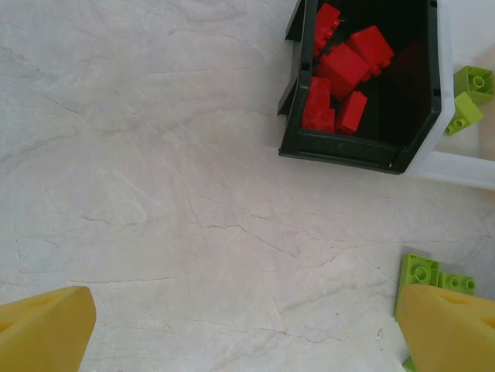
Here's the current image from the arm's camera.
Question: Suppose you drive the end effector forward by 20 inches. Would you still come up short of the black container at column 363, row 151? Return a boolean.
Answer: False

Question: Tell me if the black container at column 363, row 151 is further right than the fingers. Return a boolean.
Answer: True

